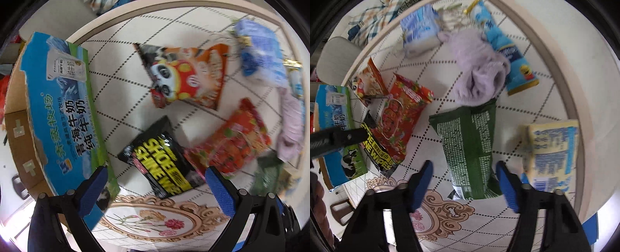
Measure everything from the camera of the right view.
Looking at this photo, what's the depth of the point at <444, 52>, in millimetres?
About 216 millimetres
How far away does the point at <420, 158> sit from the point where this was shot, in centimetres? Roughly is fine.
About 23 centimetres
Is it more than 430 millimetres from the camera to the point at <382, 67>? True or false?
False
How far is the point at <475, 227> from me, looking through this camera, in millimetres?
About 212 millimetres
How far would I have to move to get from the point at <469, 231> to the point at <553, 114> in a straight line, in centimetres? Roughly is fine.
About 32 centimetres
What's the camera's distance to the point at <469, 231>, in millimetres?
About 216 millimetres
